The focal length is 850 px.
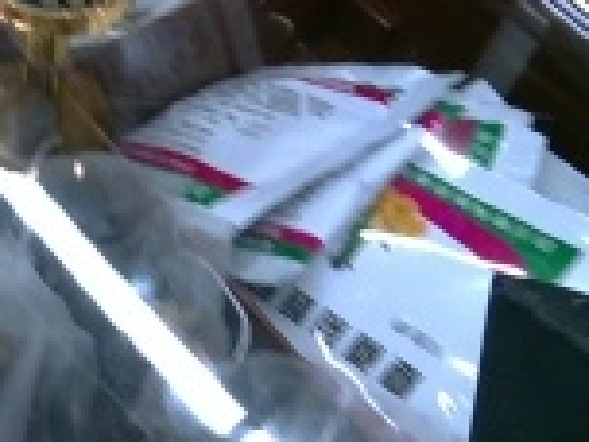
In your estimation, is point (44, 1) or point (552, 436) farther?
point (44, 1)

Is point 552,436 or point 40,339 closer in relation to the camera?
point 552,436

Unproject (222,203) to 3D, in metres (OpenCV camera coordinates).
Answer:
(-0.016, -0.004, 0.182)

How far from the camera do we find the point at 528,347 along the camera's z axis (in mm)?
94

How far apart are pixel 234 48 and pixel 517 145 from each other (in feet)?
0.251

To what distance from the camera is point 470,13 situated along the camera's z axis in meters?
0.253

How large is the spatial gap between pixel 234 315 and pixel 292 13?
11.4cm

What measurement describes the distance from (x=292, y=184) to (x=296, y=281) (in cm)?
2.2

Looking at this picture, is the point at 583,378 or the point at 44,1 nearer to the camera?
the point at 583,378

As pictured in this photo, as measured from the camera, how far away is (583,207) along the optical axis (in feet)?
0.764

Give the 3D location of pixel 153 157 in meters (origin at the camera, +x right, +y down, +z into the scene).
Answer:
(-0.035, -0.016, 0.204)

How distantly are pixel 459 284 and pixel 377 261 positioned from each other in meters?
0.018

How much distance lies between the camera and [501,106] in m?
0.239

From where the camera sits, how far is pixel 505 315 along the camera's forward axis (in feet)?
0.321

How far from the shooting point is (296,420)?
153mm

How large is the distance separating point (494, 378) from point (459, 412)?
81 mm

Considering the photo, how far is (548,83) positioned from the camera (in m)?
0.248

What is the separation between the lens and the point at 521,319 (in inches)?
3.76

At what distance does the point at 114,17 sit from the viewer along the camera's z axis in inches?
6.14

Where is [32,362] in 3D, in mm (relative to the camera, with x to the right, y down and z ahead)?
(-46, 25, 141)

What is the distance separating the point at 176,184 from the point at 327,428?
0.057 metres
